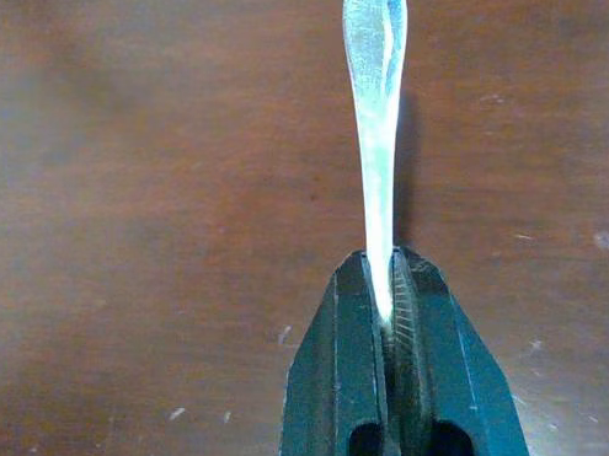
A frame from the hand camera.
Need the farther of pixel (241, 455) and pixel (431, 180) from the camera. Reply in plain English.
I'd go with pixel (431, 180).
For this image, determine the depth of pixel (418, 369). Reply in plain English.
It's roughly 7.2 cm from the lens.
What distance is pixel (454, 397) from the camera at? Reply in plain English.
Around 6.8 cm.
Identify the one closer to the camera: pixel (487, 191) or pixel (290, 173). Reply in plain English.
Pixel (487, 191), I think.
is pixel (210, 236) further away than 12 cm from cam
yes
